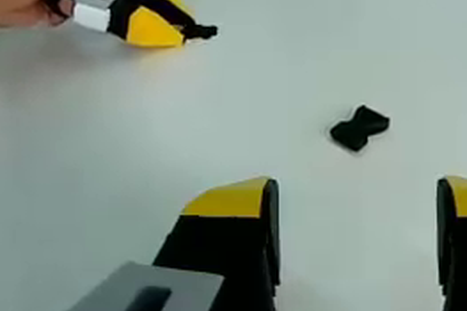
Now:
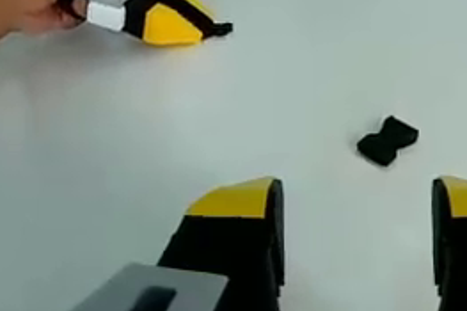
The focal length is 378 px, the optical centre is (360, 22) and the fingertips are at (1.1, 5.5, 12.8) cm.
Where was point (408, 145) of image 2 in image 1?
[379, 132]
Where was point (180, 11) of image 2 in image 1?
[163, 14]
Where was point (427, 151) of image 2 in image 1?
[398, 140]
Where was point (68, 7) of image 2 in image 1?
[54, 6]
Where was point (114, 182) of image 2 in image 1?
[101, 179]
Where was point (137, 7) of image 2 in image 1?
[121, 10]
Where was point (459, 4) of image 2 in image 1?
[437, 6]
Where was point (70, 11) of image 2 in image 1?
[56, 10]
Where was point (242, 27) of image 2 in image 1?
[225, 30]
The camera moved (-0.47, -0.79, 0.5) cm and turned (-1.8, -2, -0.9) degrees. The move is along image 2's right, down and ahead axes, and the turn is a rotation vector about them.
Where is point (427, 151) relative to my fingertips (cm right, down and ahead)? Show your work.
Match in image 1: (398, 140)
Lens distortion: too large to triangulate
Depth by eye ≈ 18.5 cm
Right of the camera ≈ 3.5 cm
Down from the camera ≈ 6.7 cm
From the fingertips = (right, down, depth) − fingertips = (3.5, 6.7, 18.5) − (1.1, 5.5, 12.8) = (2.4, 1.2, 5.7) cm
Between the fingers? no
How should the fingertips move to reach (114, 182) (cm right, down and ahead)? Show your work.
Match in image 1: (101, 179)
Lens distortion: large, but it mostly cancels out here
With the camera's turn undone = (101, 179) rotated by (1.8, 2, 0.9) degrees = (121, 158)
Disparity in y = 158 − 182 = -24 px
Pixels from centre = 158 − 22 = 136 px
Depth = (focal length × move down − pixels from centre × move ahead) / disparity = (378 × (-0.79) − 136 × 0.5) / (-24) = (-298.62 − 68) / (-24) = -366.62 / (-24) = 15.3 cm
Right of the camera ≈ -12.8 cm
Down from the camera ≈ 8.3 cm
From the fingertips = (right, down, depth) − fingertips = (-12.8, 8.3, 15.3) − (1.1, 5.5, 12.8) = (-13.9, 2.8, 2.5) cm
Between the fingers? no
